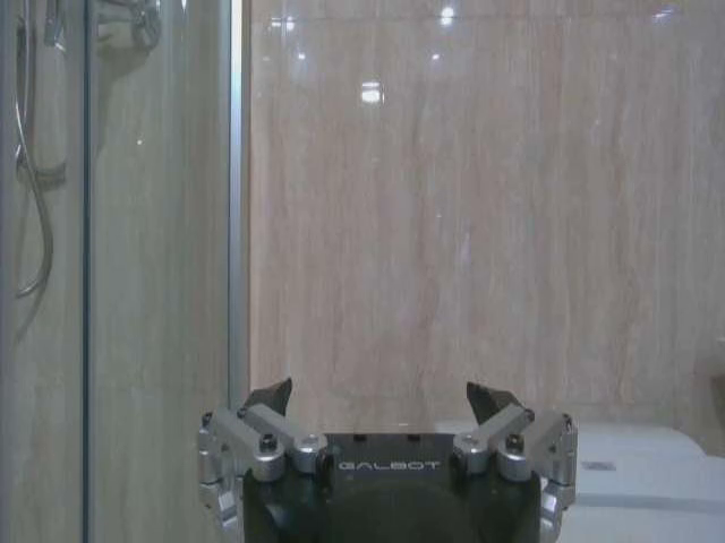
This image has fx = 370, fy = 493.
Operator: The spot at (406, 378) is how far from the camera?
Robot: 73.3 cm
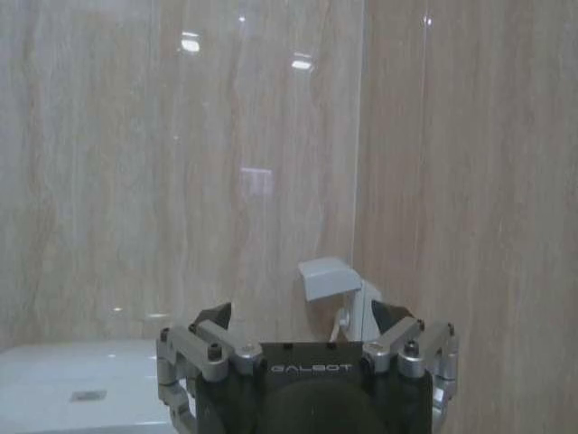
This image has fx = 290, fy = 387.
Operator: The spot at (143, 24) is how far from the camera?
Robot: 58.9 cm
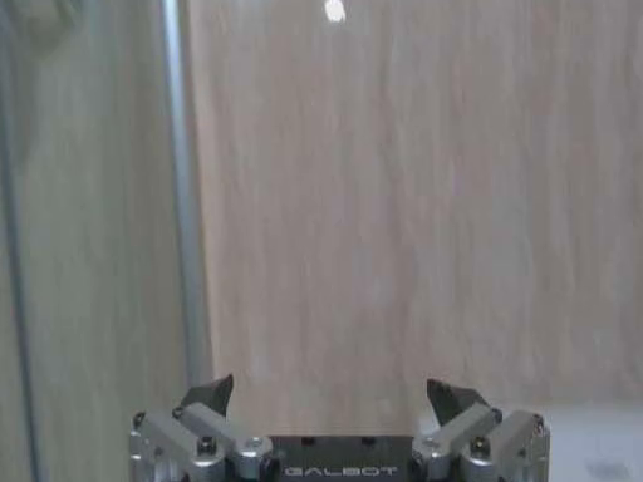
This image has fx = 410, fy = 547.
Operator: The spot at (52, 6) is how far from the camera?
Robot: 72.9 cm
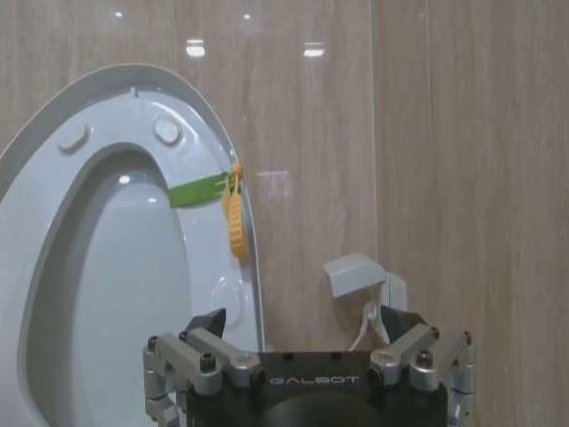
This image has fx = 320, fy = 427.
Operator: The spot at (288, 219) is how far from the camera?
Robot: 72.8 cm
